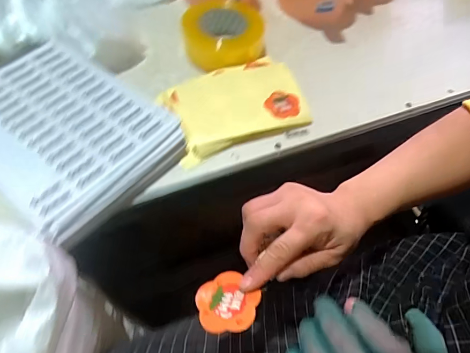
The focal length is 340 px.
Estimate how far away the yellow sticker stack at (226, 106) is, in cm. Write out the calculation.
Opposite edges: (180, 162), (311, 114)
Actual size ≈ 21.7 cm
Apparent size = √((311 − 180)² + (162 − 114)²) = 140 px
Depth = focal length × actual size / apparent size = 340 × 21.7 / 140 = 52.7 cm
